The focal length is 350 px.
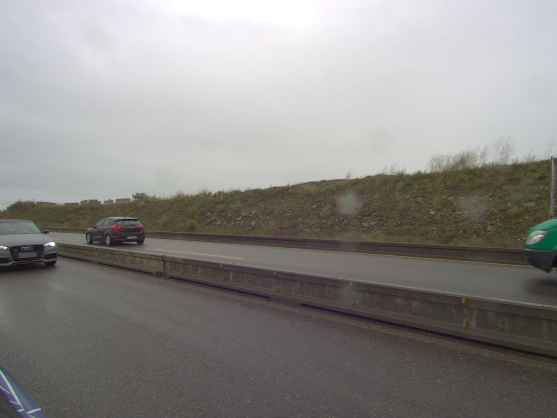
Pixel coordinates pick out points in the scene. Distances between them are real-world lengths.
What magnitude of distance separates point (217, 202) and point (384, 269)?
27.5 meters

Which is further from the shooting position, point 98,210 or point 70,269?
point 98,210

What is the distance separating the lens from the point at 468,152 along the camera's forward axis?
72.7 ft

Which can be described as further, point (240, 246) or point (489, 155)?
point (489, 155)

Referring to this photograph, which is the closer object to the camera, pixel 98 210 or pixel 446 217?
pixel 446 217

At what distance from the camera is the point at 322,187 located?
29.4m

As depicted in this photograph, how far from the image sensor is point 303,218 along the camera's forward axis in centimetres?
2518

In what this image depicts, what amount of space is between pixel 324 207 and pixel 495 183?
35.6 ft

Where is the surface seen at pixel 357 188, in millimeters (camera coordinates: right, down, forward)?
(5804, -1451, 25514)

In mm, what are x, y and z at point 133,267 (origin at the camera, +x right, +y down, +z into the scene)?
(-3941, 1547, 9472)

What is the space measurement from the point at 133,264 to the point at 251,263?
340cm

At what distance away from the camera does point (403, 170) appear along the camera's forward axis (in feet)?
84.6

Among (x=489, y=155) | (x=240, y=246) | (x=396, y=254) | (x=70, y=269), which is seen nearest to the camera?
(x=70, y=269)

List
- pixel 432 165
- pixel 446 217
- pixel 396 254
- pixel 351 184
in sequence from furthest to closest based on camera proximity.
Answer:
pixel 351 184, pixel 432 165, pixel 446 217, pixel 396 254

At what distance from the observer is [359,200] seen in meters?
24.3

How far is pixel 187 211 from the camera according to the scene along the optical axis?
1440 inches

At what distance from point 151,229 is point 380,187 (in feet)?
53.2

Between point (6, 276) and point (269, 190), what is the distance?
25.0m

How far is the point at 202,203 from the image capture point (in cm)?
3616

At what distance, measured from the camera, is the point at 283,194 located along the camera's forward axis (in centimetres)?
3112

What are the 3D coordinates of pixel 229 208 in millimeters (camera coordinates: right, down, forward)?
(-4644, -24, 33028)

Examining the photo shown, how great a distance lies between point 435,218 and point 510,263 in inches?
370

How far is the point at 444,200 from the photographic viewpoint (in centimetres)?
2035
